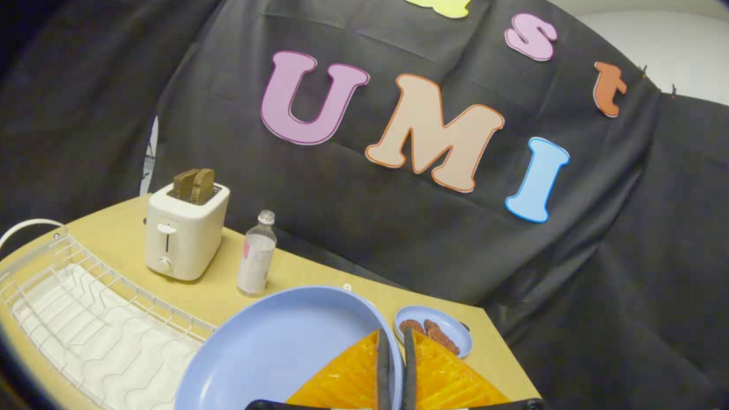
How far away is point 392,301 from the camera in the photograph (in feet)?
2.170

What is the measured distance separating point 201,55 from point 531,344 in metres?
1.716

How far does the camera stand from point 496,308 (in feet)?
2.736

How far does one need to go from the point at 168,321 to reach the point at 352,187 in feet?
2.009

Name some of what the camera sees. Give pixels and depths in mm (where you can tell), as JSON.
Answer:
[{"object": "white wire dish rack", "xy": [97, 322]}, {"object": "wooden table", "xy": [106, 230]}, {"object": "large light-blue plate", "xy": [272, 366]}, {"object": "white toaster", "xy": [185, 230], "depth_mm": 431}, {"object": "small clear bottle", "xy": [257, 254]}, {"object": "small blue dish", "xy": [435, 328], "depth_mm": 570}]

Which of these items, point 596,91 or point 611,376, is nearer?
point 611,376

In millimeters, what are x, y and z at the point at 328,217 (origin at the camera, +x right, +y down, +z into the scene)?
(-107, 42, 839)

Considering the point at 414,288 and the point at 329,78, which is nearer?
the point at 329,78

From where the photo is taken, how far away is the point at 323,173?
81.3cm

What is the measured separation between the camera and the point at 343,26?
0.723 meters

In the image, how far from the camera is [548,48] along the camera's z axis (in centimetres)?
68.4

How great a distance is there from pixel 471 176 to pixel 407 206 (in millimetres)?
212

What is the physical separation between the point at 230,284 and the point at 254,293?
0.210 ft

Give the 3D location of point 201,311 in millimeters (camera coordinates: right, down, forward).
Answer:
(-299, 208, 419)

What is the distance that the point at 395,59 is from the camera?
0.739 m

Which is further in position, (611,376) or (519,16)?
(519,16)

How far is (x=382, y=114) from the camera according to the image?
77.3 centimetres

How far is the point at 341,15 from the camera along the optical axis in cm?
71.4
